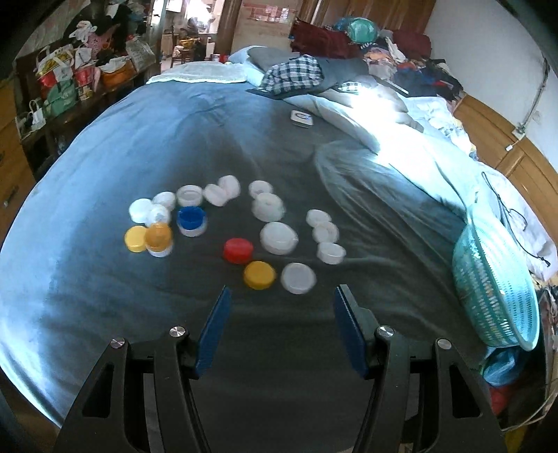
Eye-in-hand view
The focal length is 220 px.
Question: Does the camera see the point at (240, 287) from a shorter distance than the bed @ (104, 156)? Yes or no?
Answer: Yes.

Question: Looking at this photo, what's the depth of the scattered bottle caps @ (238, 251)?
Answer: Around 21.3 centimeters.

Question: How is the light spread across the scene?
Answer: The left edge and the upper right are brightly lit, while the middle of the sheet is darker.

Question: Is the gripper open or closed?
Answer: The gripper is open, with a wide gap between its two fingers.

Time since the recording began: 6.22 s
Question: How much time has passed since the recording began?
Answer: 6.22 s

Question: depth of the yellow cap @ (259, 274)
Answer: Around 20.5 centimeters.

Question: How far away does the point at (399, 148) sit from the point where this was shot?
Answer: Around 54.0 centimeters.

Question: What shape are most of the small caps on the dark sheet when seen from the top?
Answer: Round

